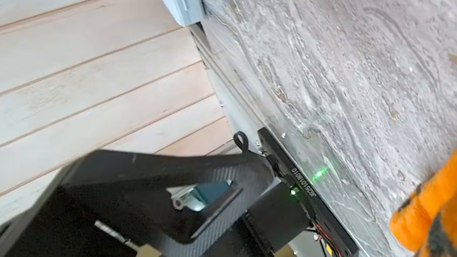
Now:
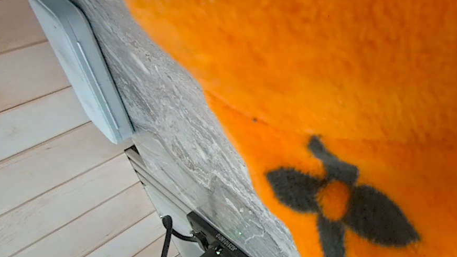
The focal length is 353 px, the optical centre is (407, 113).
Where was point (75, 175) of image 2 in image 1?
[133, 44]
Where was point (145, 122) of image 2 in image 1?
[223, 14]
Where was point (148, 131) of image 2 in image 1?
[225, 26]
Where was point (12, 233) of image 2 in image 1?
[65, 96]
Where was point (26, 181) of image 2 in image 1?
[77, 42]
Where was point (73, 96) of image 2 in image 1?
out of view
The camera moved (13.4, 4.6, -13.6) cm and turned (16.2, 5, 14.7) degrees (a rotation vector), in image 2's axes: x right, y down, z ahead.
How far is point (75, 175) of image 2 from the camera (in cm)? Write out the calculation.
Same point in image 1: (133, 44)
Lens distortion: small, but non-square pixels can throw off triangulation
Depth ≈ 54.8 cm
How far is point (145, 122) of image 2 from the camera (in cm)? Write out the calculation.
Same point in image 1: (223, 14)
Lens distortion: small, but non-square pixels can throw off triangulation
Depth ≈ 46.2 cm
